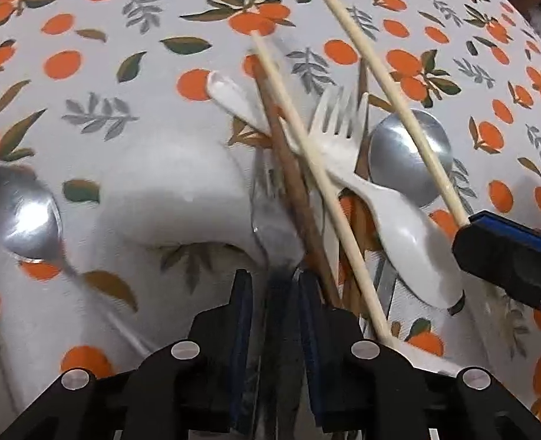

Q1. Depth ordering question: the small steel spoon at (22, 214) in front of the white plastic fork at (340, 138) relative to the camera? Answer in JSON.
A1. {"answer": true}

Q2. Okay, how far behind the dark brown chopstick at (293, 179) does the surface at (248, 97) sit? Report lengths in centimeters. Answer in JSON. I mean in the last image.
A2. {"answer_cm": 2.4}

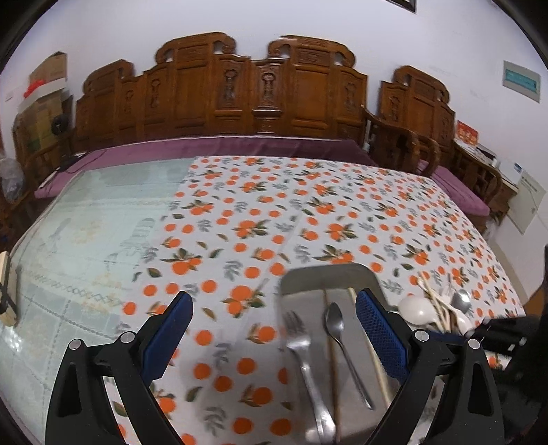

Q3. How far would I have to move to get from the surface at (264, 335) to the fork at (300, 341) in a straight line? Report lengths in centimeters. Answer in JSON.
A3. {"answer_cm": 4.4}

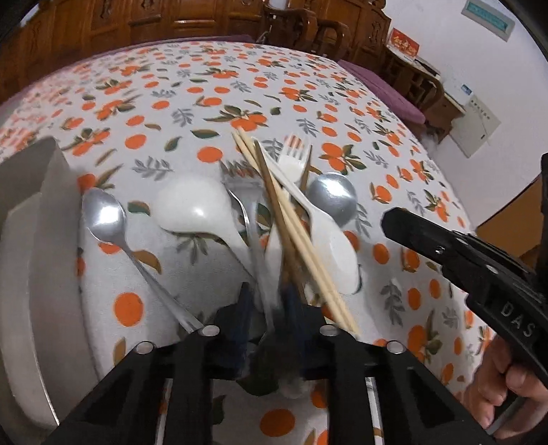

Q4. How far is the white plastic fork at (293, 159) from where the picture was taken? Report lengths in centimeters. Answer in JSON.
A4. {"answer_cm": 19.6}

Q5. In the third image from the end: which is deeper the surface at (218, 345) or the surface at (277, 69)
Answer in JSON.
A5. {"answer": "surface at (277, 69)"}

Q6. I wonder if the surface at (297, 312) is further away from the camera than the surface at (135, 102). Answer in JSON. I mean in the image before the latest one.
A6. {"answer": false}

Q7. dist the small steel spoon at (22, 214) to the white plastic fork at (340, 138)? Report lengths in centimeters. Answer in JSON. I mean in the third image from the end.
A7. {"answer_cm": 13.9}

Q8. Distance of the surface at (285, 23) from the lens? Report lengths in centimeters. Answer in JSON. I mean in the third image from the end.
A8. {"answer_cm": 19.6}

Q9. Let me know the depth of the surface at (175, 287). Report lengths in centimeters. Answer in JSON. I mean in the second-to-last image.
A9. {"answer_cm": 26.2}

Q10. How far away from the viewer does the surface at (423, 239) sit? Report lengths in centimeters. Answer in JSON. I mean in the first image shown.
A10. {"answer_cm": 14.6}

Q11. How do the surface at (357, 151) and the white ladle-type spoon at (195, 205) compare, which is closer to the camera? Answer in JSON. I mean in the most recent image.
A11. {"answer": "white ladle-type spoon at (195, 205)"}

